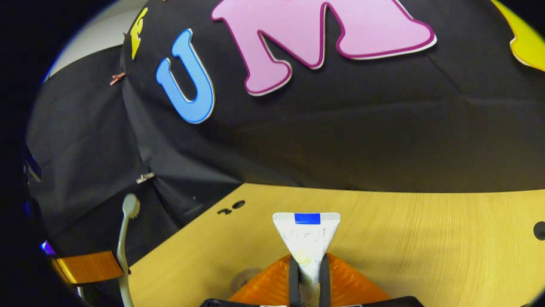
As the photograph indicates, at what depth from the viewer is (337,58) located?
27.7cm

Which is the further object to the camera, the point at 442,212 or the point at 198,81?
the point at 198,81

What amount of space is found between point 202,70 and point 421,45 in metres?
0.50

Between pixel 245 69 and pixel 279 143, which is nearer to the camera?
pixel 245 69

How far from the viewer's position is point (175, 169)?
0.93m

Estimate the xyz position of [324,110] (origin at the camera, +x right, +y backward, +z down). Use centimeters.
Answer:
(10.0, -35.8, -9.7)

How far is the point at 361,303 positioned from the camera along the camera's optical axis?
0.06m

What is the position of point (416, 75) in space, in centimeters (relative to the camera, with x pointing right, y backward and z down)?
(21.4, -21.4, -14.7)

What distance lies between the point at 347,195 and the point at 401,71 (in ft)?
1.23

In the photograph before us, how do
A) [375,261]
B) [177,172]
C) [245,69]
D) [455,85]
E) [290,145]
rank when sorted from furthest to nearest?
[177,172] > [290,145] > [245,69] > [375,261] > [455,85]

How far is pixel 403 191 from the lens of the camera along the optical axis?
1.218 ft

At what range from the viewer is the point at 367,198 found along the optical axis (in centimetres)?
42.5

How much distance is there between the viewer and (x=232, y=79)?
1.418 feet

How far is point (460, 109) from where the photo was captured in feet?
0.63

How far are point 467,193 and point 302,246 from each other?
1.396 ft

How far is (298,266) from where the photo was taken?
0.10m

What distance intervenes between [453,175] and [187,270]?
70.4 cm
